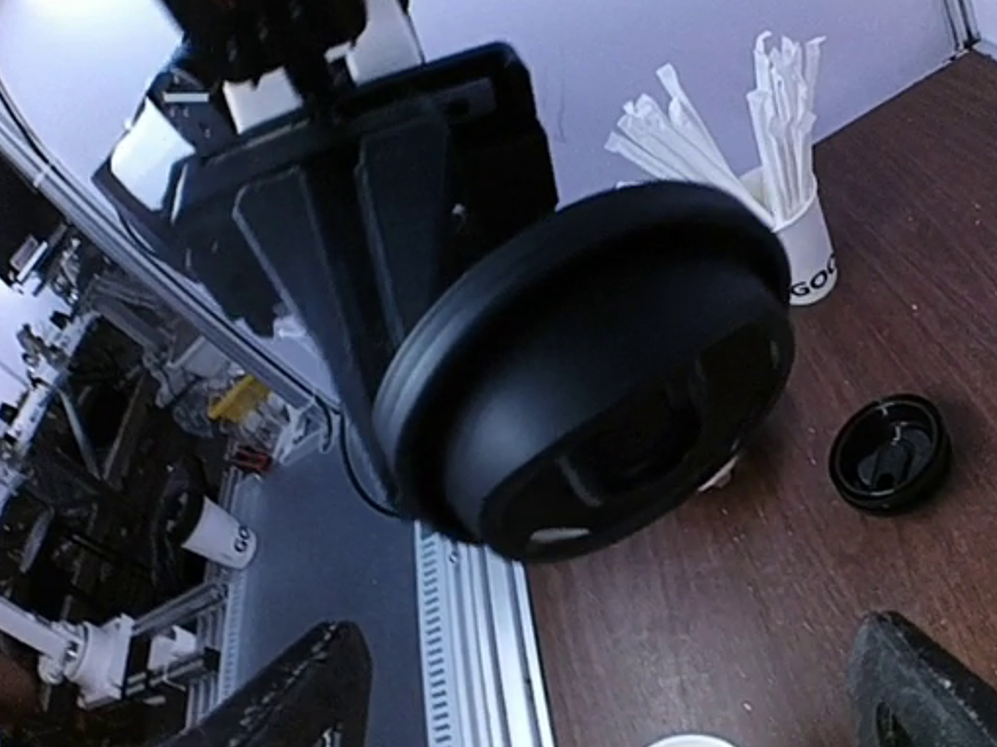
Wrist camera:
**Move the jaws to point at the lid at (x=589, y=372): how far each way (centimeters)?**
left 0.3, up 4.1

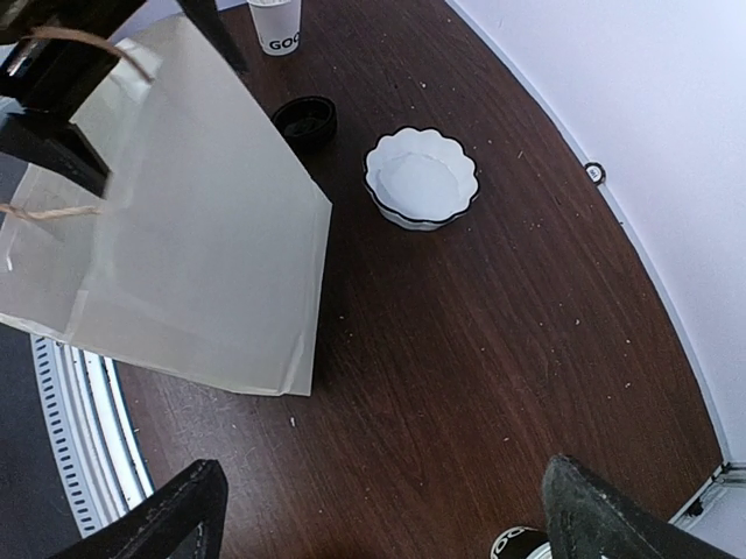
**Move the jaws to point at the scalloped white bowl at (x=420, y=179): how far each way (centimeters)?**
right 4.9, up 0.3

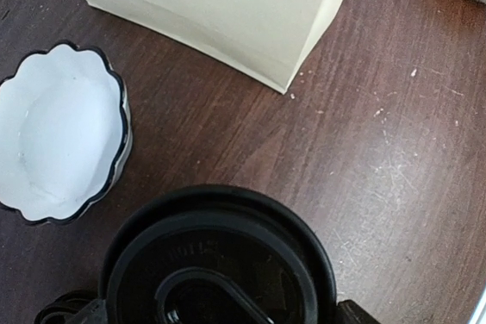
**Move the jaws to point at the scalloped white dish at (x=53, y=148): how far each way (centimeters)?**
left 14.4, up 1.3

